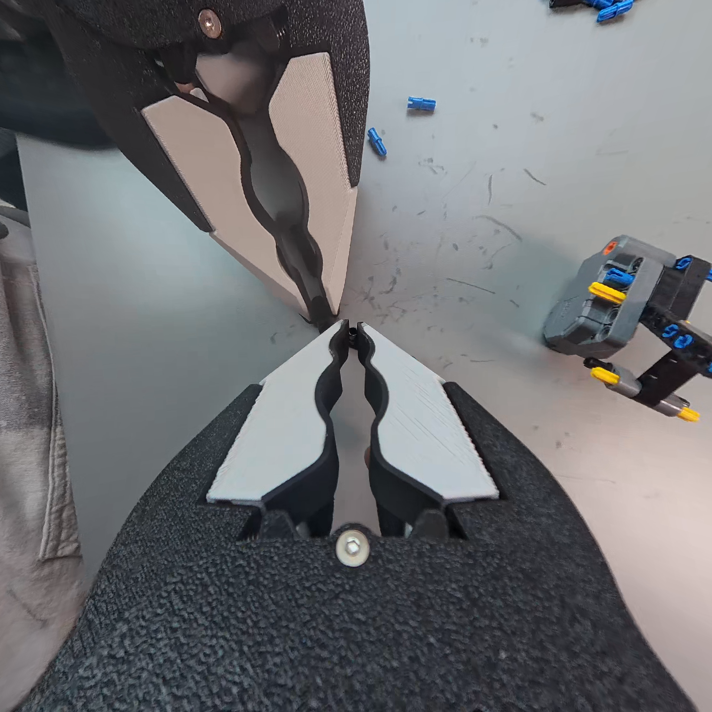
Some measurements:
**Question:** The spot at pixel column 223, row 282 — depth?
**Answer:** 7.0 in

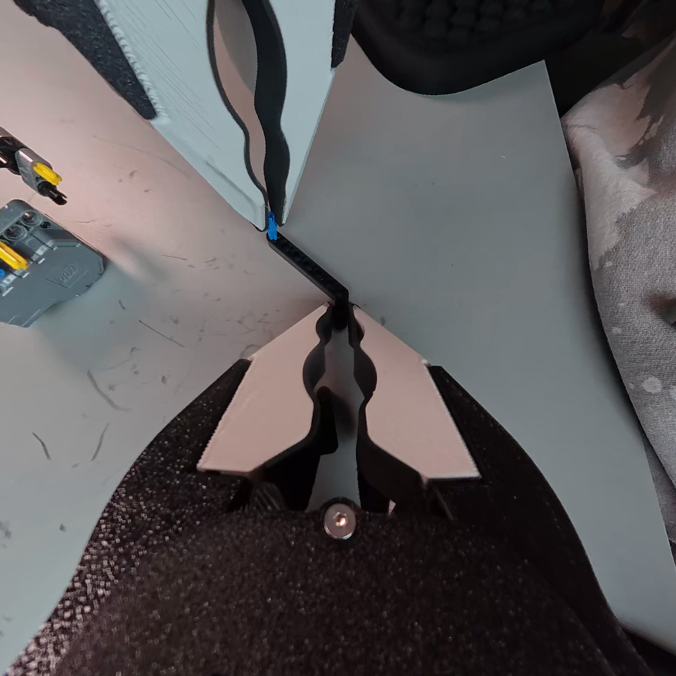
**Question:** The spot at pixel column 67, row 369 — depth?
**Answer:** 5.4 in

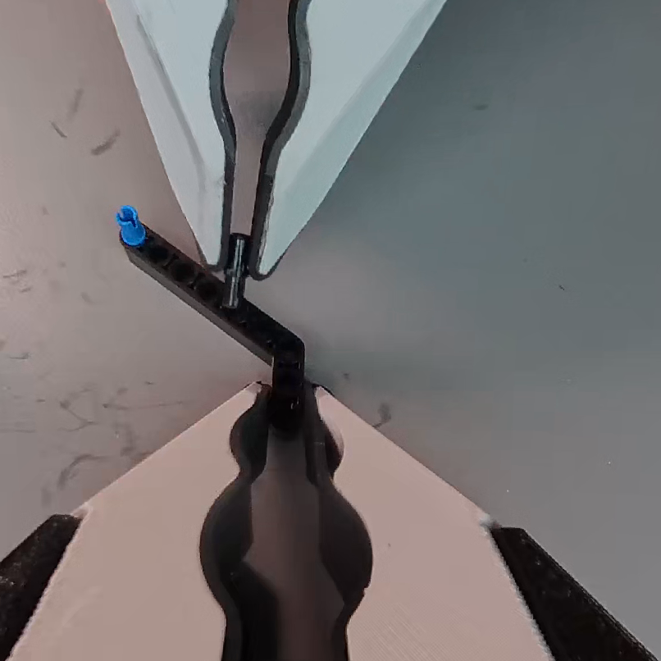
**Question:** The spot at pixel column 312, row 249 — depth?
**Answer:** 6.9 in

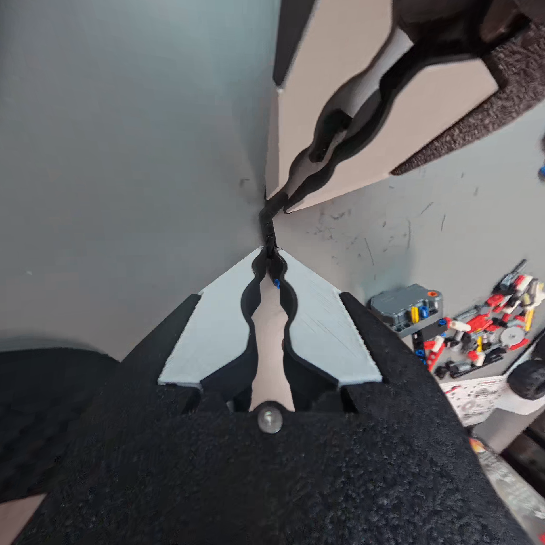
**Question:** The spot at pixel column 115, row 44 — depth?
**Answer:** 4.3 in

